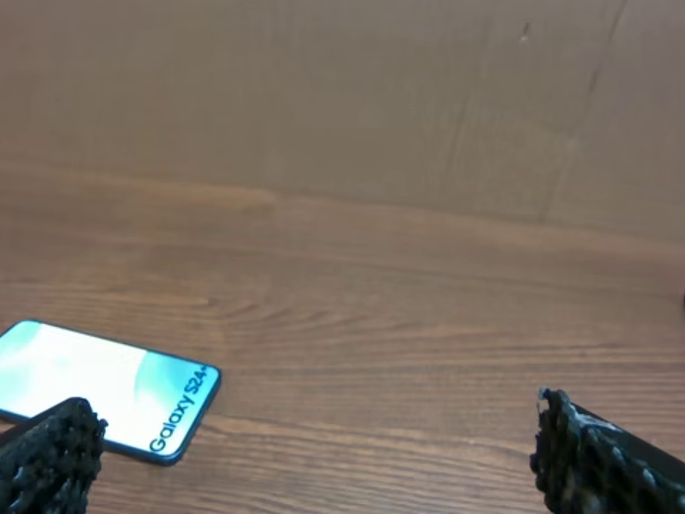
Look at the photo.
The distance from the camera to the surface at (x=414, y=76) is 0.55 m.
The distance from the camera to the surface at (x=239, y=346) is 0.35 m.
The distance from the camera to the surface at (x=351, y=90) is 0.56 m.
